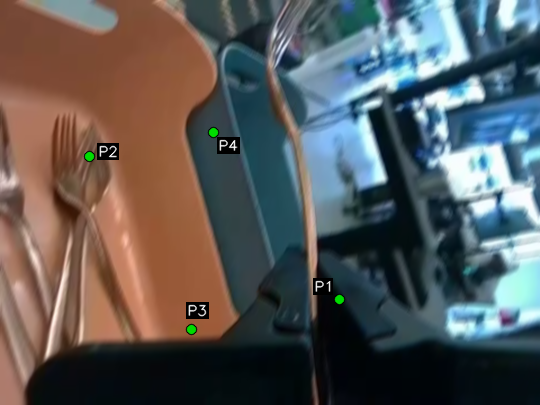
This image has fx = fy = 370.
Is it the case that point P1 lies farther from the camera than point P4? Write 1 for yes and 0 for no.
0
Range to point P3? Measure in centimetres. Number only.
29.0
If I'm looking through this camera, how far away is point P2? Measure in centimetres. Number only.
27.7
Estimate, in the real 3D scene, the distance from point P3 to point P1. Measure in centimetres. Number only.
24.4
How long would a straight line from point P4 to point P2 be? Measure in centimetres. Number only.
9.5
